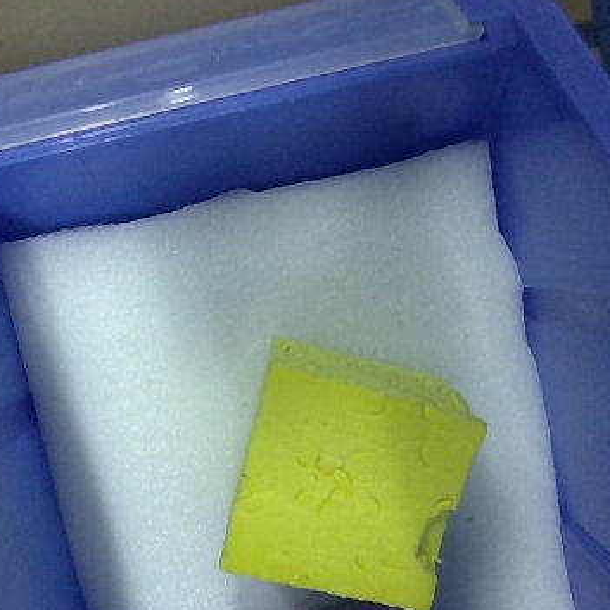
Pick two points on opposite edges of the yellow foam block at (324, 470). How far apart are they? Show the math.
Real span ≈ 6.0 cm
Edge pixels: (245, 452), (457, 502)
Span in pixels = √((457 − 245)² + (502 − 452)²) = 218 px
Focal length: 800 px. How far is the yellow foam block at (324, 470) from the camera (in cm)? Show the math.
Depth = focal length × real span / span in pixels = 800 × 6.0 / 218 = 22.0 cm
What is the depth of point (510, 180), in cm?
25.6
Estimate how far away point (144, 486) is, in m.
0.28
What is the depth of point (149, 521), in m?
0.29
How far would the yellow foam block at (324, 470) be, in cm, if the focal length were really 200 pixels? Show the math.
Depth = focal length × real span / span in pixels = 200 × 6.0 / 218 = 5.5 cm
